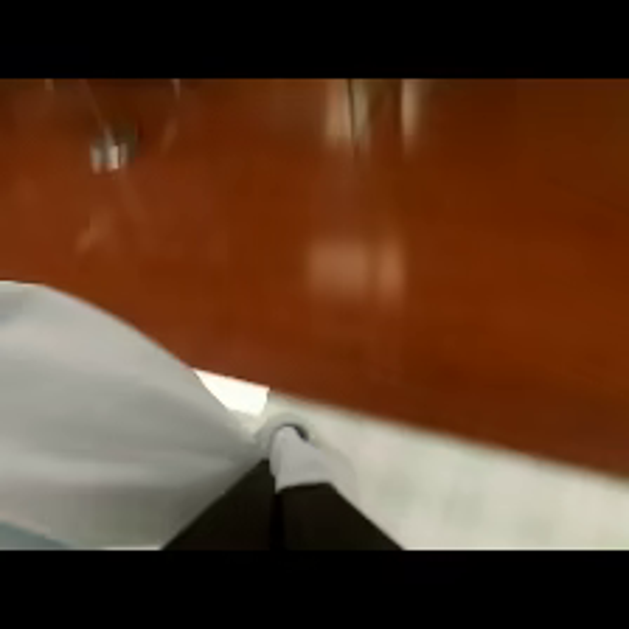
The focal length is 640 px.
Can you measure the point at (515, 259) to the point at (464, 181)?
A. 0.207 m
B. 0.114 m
A
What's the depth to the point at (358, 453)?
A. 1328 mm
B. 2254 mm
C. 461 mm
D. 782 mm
D
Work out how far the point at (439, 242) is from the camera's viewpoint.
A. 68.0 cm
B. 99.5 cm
B
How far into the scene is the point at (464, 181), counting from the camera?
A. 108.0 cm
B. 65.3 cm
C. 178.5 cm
A
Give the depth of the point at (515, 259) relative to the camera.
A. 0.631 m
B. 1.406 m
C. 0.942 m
C
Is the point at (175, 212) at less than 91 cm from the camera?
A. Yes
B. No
B
